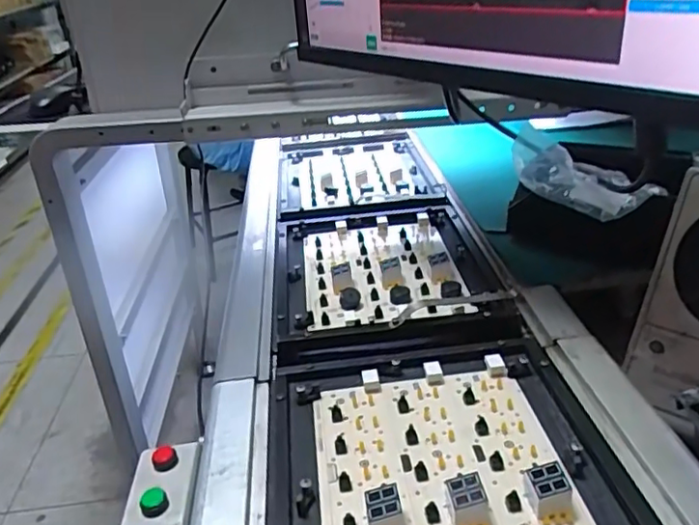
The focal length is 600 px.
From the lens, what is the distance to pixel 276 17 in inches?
30.35

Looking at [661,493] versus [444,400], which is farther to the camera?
[444,400]

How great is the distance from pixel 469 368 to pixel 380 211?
34.2 cm

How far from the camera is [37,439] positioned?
4.962ft

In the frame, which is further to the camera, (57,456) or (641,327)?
(57,456)

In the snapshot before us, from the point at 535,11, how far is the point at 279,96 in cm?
44.8

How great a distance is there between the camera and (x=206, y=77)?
81.5cm

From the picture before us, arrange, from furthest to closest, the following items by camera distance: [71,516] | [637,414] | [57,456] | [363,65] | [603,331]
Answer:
[57,456] > [71,516] > [603,331] > [363,65] > [637,414]

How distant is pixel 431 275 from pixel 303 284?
0.460 feet

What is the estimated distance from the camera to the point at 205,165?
6.749 ft

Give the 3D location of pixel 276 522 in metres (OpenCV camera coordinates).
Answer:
(-0.046, 0.166, 0.383)

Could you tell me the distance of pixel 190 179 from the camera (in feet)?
7.060

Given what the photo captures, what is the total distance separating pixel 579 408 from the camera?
45.2 centimetres

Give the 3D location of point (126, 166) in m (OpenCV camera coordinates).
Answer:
(-0.433, -0.187, 1.170)

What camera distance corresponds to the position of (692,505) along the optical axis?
1.207 feet

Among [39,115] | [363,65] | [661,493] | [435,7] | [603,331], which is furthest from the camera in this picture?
[39,115]

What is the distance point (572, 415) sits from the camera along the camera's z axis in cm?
44.8

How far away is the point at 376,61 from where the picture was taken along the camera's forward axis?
0.591 m

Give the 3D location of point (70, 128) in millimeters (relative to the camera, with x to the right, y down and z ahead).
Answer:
(-357, -171, 770)

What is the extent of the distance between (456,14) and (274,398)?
0.348 m

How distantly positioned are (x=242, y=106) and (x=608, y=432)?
23.45 inches

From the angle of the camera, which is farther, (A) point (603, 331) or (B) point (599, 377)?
(A) point (603, 331)

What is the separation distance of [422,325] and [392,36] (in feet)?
0.893
